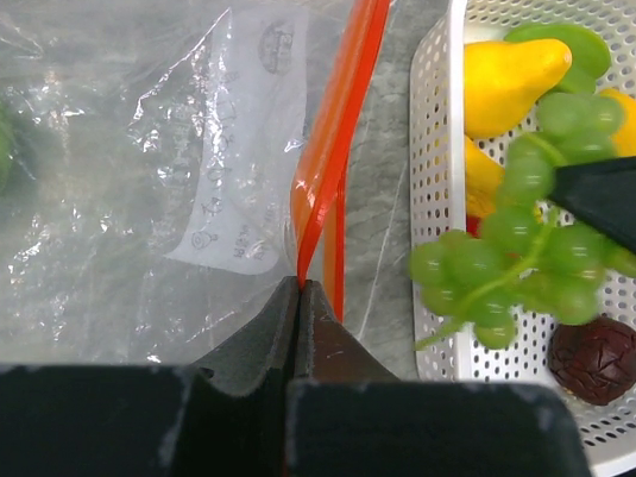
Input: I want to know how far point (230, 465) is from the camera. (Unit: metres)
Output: 0.053
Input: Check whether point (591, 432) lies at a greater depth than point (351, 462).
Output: Yes
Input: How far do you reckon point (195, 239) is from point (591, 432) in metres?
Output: 0.328
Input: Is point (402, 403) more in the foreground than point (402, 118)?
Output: Yes
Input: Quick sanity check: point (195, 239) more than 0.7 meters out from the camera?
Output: No
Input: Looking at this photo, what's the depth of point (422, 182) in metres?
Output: 0.315
